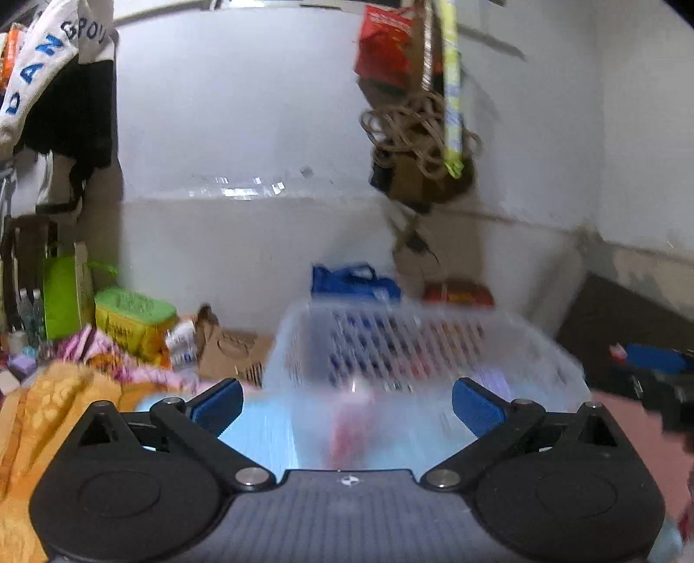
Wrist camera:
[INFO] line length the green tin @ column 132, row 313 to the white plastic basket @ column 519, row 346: 97.4 cm
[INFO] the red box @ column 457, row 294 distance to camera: 106.8 cm
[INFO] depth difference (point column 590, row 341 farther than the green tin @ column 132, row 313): 14.6 cm
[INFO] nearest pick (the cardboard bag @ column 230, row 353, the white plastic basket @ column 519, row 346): The white plastic basket
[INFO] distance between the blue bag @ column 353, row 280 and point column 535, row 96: 98.2 cm
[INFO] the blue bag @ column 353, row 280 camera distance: 95.7 cm
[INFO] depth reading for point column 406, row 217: 96.7 cm
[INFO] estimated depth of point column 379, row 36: 59.4 cm
